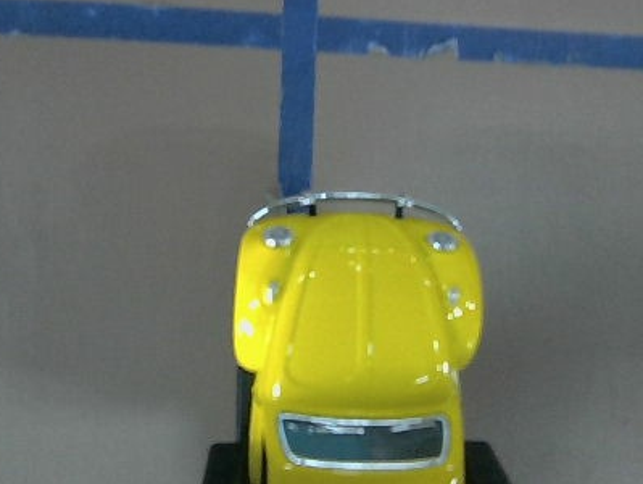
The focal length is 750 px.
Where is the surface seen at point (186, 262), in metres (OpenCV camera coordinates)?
(-0.039, 0.006, 0.213)

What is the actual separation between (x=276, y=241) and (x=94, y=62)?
97 millimetres

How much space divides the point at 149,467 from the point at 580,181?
0.501 feet

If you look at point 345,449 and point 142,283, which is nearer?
point 345,449

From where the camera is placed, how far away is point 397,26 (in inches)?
8.52

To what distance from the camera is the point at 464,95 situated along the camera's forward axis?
221 mm

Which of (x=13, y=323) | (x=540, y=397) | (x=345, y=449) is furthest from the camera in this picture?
(x=540, y=397)

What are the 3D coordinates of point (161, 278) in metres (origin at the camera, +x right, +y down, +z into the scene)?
(-0.046, 0.010, 0.212)

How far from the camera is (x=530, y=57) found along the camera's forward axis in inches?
8.76

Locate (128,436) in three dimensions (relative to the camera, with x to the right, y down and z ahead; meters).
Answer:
(-0.056, 0.056, 0.214)

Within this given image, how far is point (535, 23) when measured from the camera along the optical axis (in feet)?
0.729

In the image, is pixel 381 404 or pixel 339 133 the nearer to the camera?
pixel 381 404

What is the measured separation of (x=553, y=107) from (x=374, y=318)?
0.400 feet

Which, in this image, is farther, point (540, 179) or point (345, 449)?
point (540, 179)

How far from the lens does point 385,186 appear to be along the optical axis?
0.718ft

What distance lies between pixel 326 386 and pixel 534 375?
120 millimetres

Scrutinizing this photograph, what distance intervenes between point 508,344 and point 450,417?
10.3 centimetres

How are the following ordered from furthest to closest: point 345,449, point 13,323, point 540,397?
point 540,397 > point 13,323 > point 345,449

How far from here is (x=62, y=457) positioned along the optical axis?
212mm

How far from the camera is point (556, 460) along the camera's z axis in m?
0.233

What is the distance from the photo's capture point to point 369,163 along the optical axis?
218mm

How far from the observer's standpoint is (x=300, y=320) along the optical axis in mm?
133
